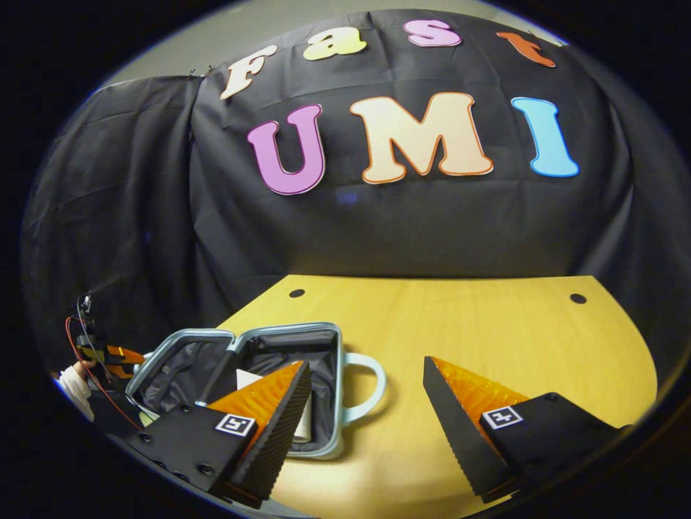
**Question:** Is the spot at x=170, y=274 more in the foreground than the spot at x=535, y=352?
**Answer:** No.

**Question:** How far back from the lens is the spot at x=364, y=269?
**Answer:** 774 mm.

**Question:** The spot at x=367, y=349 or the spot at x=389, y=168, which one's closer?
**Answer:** The spot at x=367, y=349.

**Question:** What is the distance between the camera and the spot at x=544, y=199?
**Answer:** 461 mm.

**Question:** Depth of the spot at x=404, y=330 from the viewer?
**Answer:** 500 mm.

